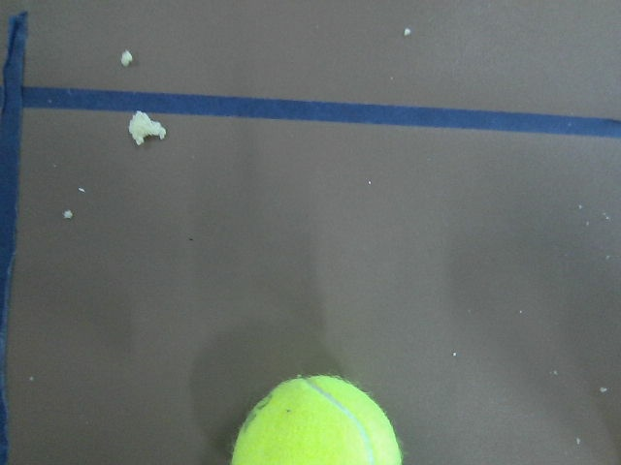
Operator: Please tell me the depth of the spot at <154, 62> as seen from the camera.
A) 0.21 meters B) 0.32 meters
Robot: A
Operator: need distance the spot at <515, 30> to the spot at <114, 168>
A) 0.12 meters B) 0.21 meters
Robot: B
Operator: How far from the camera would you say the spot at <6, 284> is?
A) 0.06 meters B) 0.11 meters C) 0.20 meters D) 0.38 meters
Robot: C
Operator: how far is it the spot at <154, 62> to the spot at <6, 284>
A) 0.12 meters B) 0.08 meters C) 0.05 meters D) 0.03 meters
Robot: A
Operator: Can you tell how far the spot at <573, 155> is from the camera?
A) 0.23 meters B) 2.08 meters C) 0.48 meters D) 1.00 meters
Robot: A
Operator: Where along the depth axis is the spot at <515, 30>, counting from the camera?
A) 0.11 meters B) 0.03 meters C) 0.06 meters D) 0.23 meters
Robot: D
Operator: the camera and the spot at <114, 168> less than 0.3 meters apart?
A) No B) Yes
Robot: B
